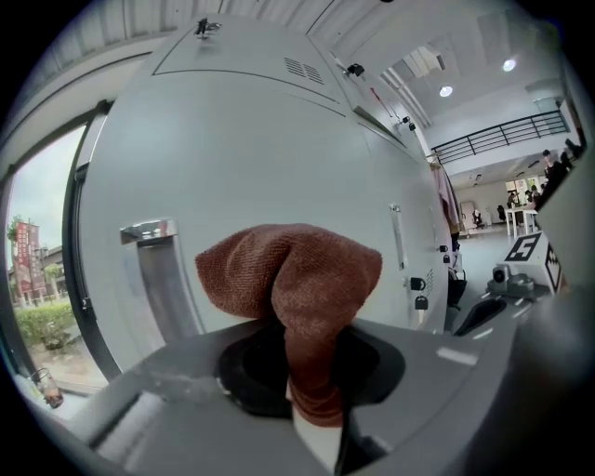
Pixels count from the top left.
From where this photo was taken, how far away is pixel 376,231? Roughly is fine.
around 16 cm
From where this photo was taken, how far away is pixel 270,133? Roughly is fine.
around 10 cm
From where this photo was taken, how far away is pixel 372,152? Roughly is fine.
around 18 cm
From where this photo was taken, how far away is pixel 304,282? Roughly is fine.
around 6 cm
